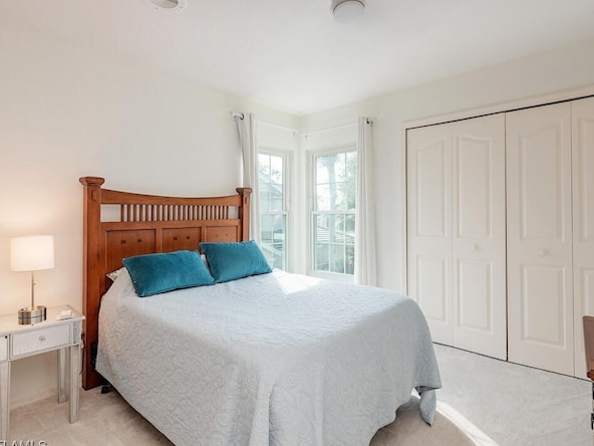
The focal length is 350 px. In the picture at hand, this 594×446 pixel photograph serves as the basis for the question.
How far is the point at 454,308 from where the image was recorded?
11.0 ft

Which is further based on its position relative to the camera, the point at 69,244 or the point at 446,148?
the point at 446,148

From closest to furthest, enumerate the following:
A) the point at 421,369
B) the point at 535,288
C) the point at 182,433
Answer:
the point at 182,433 < the point at 421,369 < the point at 535,288

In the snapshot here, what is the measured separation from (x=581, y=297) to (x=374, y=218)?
1837 mm

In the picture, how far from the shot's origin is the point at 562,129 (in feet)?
9.04

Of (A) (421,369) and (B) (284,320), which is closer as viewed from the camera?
(B) (284,320)

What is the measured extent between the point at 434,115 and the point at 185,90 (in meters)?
2.43

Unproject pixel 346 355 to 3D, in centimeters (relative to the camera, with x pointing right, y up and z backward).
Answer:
(23, -62, -164)

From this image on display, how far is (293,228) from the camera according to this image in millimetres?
4478

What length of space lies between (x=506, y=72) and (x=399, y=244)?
1.81m

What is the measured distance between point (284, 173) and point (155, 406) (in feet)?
10.2

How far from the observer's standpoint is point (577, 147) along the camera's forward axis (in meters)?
2.70

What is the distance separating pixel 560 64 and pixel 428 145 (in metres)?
1.15

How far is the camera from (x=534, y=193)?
289cm

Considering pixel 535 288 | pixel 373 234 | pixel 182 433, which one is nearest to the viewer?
pixel 182 433

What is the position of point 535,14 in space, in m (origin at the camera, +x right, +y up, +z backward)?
(1.55, 1.36, -2.27)

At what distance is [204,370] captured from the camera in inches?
63.0

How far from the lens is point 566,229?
9.05 ft

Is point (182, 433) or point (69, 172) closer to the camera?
point (182, 433)

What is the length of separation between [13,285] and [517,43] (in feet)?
13.2

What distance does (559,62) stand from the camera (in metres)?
2.76

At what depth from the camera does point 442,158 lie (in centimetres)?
338

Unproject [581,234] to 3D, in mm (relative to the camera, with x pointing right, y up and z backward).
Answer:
(2179, -88, -2695)
